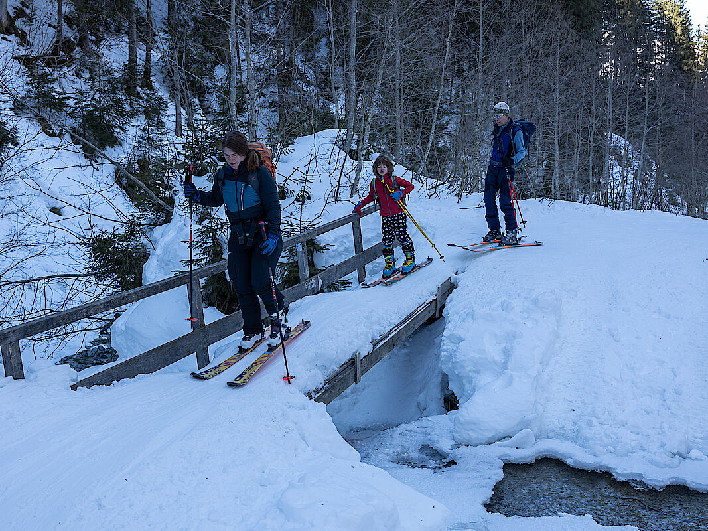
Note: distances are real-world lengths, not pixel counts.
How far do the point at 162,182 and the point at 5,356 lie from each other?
24.5 ft

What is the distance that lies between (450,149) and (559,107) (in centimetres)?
1075

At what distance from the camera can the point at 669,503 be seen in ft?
12.3

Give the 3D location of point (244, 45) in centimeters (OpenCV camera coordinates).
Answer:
(-236, -474, 1094)

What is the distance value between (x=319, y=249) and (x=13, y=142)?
988cm

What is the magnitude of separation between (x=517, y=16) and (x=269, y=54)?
1414cm

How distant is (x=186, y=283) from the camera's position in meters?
5.46

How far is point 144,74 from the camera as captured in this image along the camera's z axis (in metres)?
23.2

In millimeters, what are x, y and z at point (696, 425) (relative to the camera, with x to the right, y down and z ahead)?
(2895, 1350, 4362)

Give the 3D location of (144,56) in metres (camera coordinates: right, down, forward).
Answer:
(-10.49, -10.44, 25.30)

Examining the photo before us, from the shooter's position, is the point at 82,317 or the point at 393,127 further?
the point at 393,127

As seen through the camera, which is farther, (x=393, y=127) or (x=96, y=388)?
(x=393, y=127)

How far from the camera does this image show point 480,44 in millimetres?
18634

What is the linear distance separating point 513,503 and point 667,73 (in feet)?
112

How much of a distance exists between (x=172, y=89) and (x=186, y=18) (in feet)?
10.6

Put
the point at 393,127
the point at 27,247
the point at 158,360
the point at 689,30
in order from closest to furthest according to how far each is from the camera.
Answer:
the point at 158,360
the point at 27,247
the point at 393,127
the point at 689,30

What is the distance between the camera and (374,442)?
5251 millimetres

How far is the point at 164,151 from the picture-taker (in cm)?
1255

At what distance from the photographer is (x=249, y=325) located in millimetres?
5254

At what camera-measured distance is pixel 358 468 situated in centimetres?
348

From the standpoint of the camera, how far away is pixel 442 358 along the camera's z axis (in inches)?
231

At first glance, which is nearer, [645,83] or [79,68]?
[79,68]

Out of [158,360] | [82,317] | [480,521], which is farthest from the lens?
[158,360]
